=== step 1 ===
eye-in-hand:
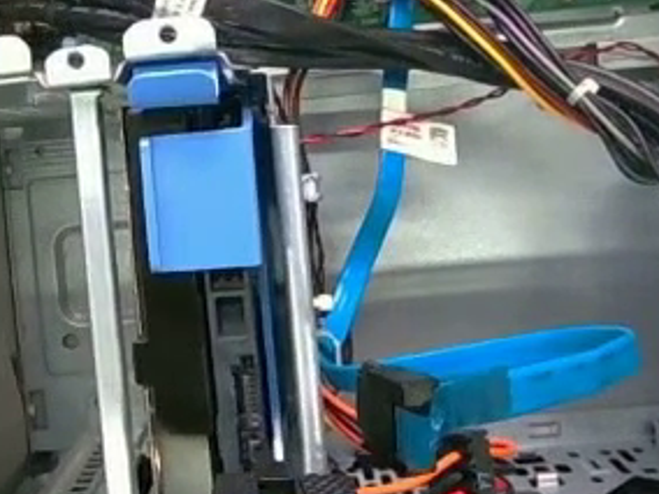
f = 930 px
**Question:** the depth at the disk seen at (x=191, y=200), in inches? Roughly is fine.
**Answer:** About 7 in

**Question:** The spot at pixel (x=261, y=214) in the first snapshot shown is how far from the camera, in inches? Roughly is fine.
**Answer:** About 7 in

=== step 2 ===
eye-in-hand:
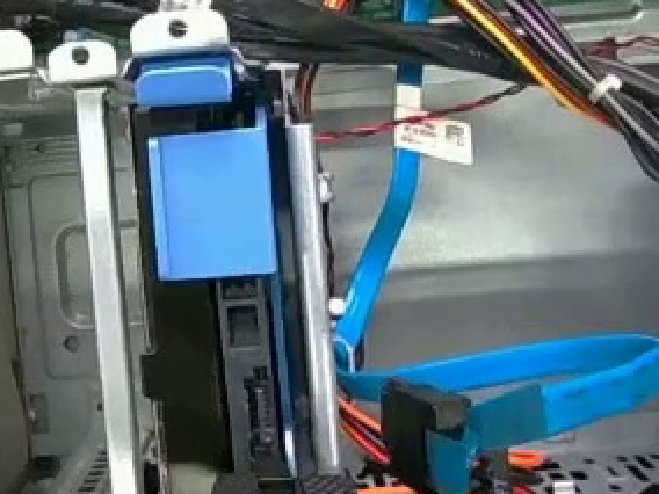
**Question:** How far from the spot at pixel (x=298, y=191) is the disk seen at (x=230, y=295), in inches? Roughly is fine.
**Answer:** About 1 in

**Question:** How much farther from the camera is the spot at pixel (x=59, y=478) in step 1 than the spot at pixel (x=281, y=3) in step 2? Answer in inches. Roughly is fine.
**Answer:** 2 in

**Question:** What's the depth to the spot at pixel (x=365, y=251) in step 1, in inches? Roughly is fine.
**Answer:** About 10 in

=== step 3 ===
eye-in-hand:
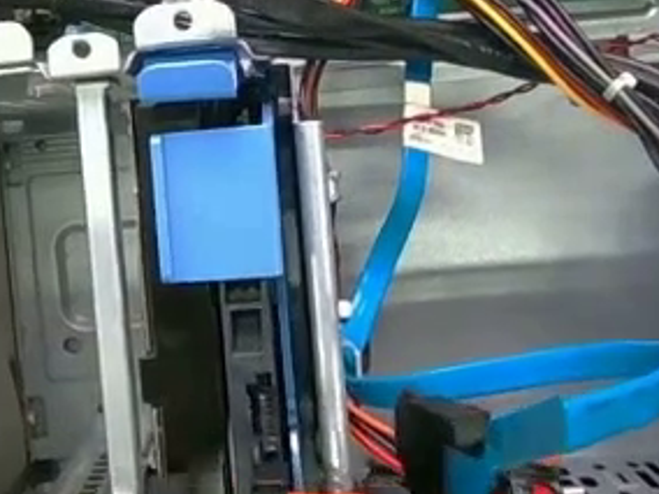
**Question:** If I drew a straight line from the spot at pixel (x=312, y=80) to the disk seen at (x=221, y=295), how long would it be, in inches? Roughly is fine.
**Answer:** About 4 in

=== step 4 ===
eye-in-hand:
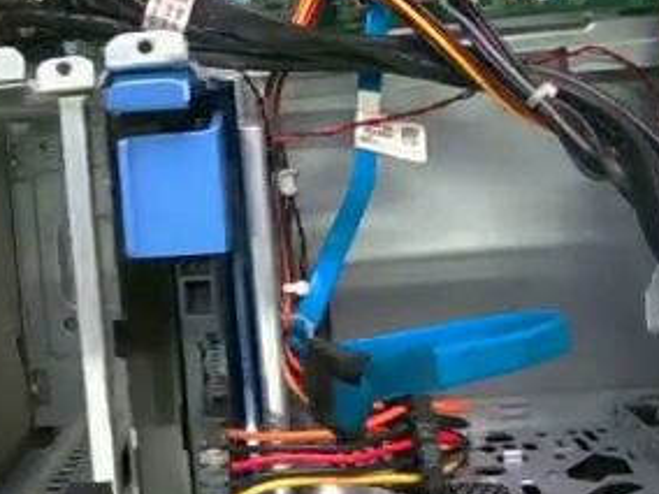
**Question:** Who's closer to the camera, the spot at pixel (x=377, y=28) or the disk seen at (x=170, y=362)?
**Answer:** The disk seen at (x=170, y=362)

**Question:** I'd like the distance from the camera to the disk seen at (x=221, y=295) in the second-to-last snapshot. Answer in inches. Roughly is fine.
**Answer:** About 6 in

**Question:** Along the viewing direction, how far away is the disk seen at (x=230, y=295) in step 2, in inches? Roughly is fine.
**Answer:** About 7 in

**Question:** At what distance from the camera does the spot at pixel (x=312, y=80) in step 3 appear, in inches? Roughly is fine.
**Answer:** About 10 in

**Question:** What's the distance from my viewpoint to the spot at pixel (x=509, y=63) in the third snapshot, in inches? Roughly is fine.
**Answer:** About 10 in

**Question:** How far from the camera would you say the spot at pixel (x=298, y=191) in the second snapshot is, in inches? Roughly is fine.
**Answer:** About 7 in

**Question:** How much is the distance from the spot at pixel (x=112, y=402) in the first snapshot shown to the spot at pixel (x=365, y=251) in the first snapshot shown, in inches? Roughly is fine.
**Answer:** About 4 in

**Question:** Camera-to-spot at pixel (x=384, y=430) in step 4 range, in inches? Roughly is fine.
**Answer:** About 8 in

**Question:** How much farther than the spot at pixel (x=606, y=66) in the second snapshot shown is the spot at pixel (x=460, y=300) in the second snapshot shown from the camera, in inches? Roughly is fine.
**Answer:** About 3 in

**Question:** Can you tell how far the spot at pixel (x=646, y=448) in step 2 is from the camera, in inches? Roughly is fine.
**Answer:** About 13 in

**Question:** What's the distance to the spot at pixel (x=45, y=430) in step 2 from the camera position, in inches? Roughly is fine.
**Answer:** About 13 in

